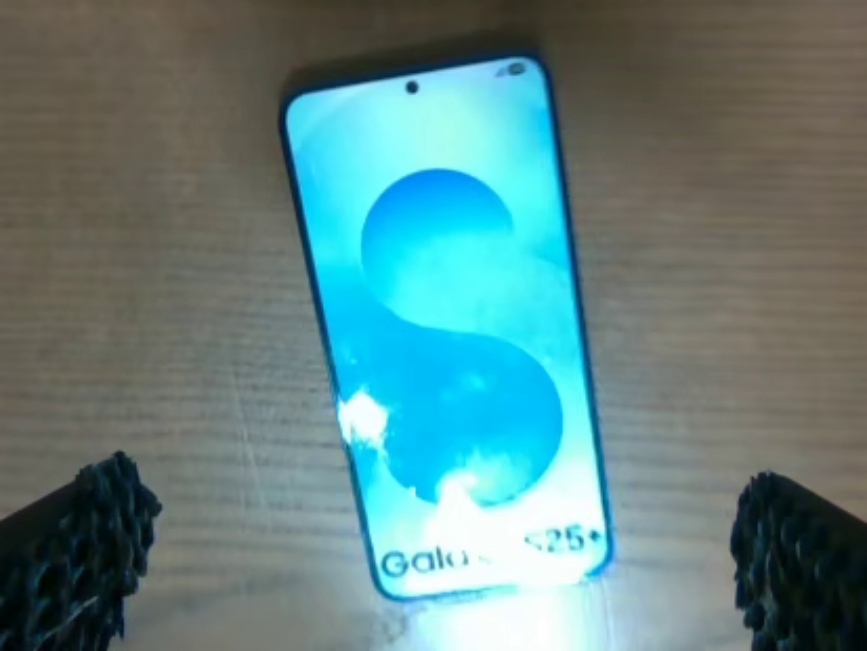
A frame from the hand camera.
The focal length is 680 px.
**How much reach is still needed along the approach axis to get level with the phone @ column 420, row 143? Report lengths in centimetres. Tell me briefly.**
The gripper's remaining advance to be level with the phone @ column 420, row 143 is 10.9 centimetres.

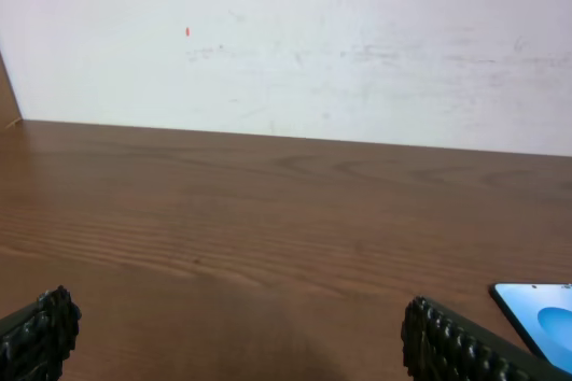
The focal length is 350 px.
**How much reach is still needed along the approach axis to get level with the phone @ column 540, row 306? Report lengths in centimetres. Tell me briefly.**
The gripper's remaining advance to be level with the phone @ column 540, row 306 is 15.1 centimetres.

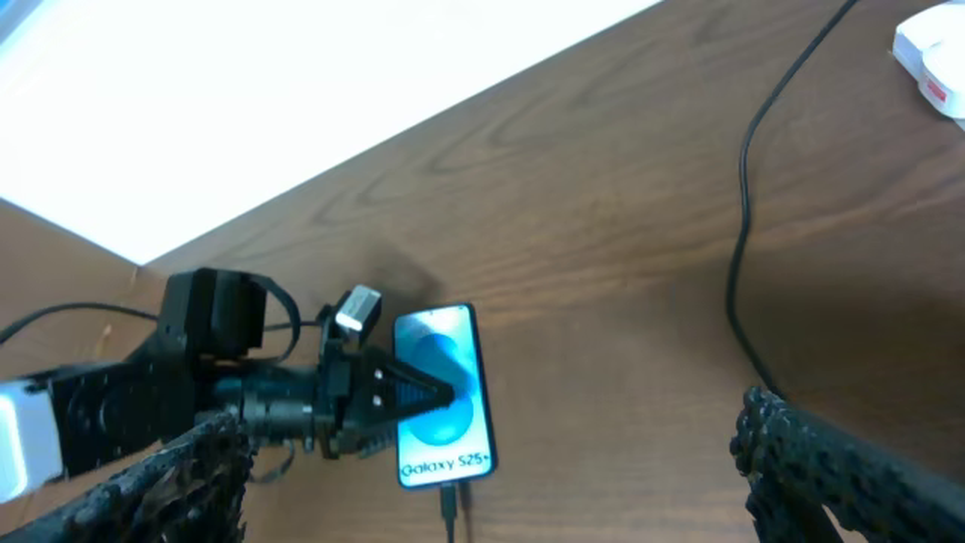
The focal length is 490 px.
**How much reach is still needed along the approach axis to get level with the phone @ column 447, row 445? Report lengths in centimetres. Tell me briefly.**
The gripper's remaining advance to be level with the phone @ column 447, row 445 is 22.8 centimetres.

